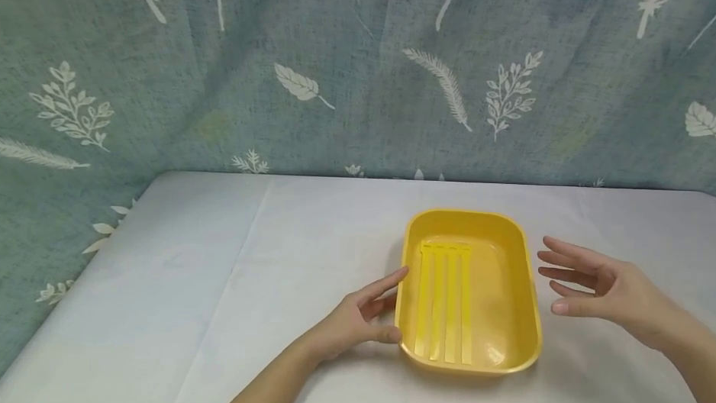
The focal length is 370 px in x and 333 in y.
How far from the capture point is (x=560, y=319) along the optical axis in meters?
0.46

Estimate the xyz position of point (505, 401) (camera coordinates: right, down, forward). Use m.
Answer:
(0.166, 0.250, 0.387)

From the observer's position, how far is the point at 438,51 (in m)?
0.51

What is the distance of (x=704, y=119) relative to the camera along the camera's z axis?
515 millimetres

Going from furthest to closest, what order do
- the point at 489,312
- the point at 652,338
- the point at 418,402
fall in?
the point at 489,312 > the point at 418,402 > the point at 652,338

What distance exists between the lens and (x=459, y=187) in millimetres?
665

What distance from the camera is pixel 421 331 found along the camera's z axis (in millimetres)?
458

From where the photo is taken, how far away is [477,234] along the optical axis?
524 millimetres

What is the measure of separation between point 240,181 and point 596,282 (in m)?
0.59

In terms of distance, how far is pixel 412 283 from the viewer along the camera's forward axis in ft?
1.68

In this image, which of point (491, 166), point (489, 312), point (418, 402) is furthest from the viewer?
point (491, 166)

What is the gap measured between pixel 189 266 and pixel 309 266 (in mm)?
172

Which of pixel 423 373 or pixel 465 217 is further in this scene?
pixel 465 217

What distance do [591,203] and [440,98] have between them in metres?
0.33

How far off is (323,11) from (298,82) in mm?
119

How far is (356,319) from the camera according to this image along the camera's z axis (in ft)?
1.34

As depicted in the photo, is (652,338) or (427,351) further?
(427,351)

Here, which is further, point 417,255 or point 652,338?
point 417,255

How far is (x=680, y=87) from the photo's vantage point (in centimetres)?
48.9

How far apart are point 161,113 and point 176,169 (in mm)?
177

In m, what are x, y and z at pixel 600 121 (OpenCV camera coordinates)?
(0.375, -0.138, 0.539)

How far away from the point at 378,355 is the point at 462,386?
0.346 ft

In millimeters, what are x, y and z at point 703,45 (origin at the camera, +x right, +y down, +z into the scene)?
(446, -224, 440)
